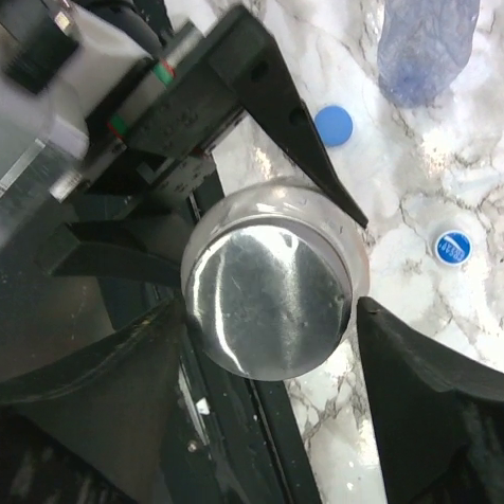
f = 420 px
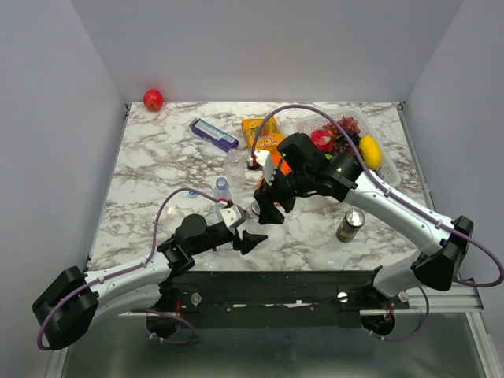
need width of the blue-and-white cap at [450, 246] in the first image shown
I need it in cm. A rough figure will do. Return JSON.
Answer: {"estimate_cm": 3}
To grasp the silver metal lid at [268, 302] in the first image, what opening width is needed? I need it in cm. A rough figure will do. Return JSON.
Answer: {"estimate_cm": 5}
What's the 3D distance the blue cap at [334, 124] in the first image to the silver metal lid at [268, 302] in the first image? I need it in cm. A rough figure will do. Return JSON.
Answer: {"estimate_cm": 26}
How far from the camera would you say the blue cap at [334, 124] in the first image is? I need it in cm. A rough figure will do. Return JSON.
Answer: {"estimate_cm": 35}
